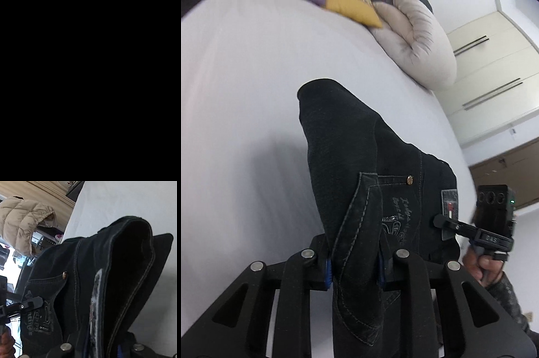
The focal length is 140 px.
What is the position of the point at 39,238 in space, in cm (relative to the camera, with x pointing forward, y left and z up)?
(155.1, 57.4, 36.7)

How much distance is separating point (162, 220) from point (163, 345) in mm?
224

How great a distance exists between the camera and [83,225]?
528 millimetres

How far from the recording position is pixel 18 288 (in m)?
1.360

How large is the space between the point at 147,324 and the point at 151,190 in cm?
31.9

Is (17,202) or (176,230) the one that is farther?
(17,202)

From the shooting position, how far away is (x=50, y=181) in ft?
5.370

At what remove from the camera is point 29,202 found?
119.0cm

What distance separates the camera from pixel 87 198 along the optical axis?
657mm

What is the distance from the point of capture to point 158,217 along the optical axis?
0.250 meters

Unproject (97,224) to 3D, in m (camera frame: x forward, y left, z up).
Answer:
(0.443, -0.026, 0.145)

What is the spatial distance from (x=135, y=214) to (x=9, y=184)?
1630 mm

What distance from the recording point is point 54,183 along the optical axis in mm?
1673

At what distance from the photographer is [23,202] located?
3.823 feet

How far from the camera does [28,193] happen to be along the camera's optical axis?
136.8 cm

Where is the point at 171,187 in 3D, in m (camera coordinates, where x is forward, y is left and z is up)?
(0.248, -0.185, 0.199)

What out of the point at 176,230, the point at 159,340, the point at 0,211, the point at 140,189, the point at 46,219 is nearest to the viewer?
the point at 159,340

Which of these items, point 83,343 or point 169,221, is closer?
point 83,343

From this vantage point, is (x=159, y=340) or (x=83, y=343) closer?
(x=83, y=343)

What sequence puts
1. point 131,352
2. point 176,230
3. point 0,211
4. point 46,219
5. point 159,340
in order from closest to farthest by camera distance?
point 131,352, point 159,340, point 176,230, point 0,211, point 46,219

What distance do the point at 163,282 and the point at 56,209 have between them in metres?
1.649

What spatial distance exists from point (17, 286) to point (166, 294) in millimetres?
1537

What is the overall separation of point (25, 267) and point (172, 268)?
5.133 feet
